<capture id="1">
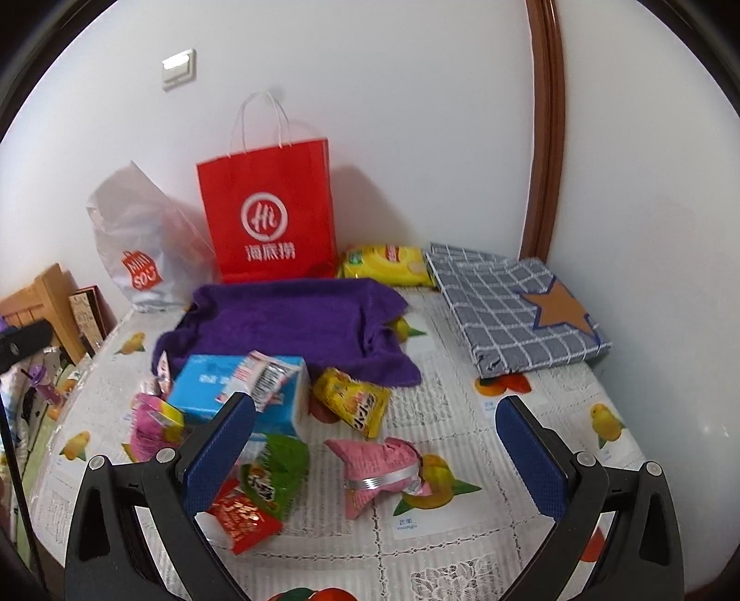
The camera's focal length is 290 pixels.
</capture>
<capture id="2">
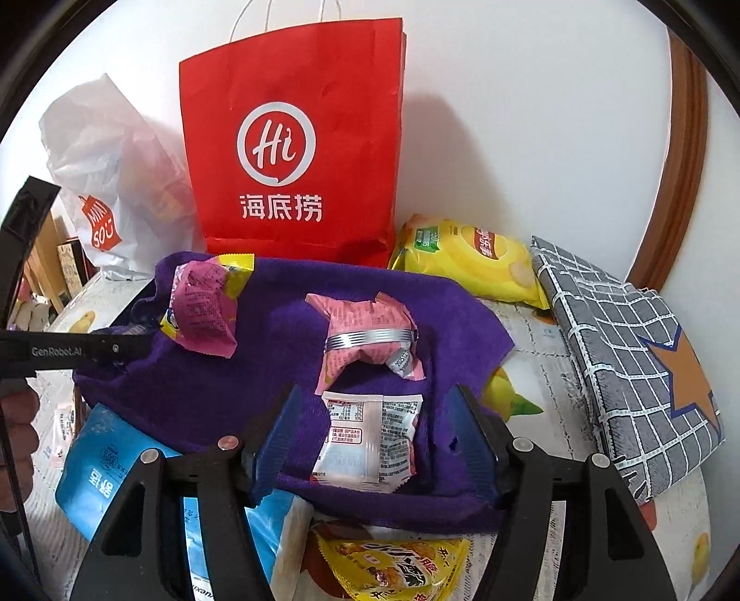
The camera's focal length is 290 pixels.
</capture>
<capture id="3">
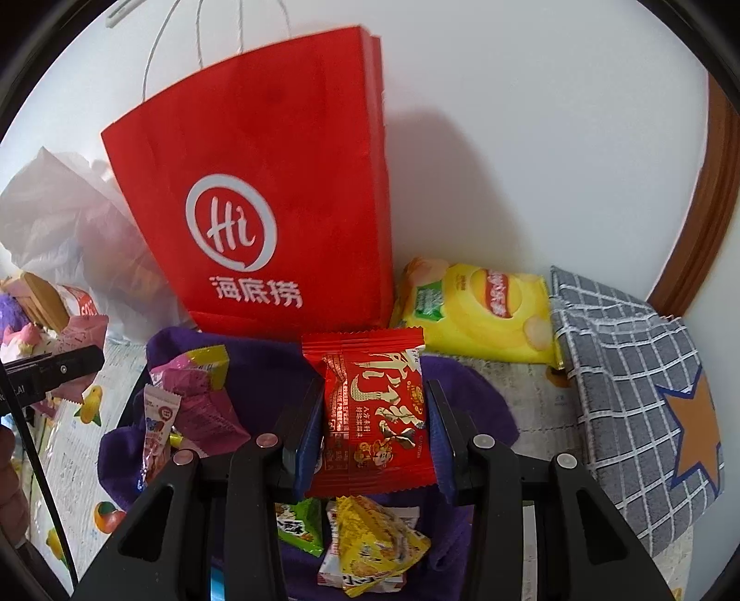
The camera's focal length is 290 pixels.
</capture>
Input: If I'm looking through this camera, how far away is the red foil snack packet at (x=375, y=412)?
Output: 10.0 centimeters
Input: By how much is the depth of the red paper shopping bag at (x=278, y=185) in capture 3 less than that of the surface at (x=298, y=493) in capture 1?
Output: 7.2 centimeters
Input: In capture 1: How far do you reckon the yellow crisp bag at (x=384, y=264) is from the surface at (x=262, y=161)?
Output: 28.5 centimeters
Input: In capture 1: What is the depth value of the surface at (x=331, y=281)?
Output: 48.9 centimeters
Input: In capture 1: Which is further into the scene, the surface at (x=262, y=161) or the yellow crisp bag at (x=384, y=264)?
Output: the yellow crisp bag at (x=384, y=264)
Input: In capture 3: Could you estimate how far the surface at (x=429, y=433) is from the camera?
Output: 9.8 centimeters
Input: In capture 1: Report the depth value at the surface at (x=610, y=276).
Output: 37.7 centimeters
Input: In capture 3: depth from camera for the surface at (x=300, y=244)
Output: 18.4 centimeters
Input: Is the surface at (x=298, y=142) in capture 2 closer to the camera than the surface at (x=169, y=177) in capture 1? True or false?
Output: true
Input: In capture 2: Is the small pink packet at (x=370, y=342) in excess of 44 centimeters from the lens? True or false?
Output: false
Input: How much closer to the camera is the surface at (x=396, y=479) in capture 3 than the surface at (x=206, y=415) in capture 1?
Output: 14.6 centimeters
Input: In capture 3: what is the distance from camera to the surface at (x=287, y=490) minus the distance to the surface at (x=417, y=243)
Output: -25.7 centimeters
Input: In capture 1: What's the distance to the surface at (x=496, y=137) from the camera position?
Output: 48.8 centimeters
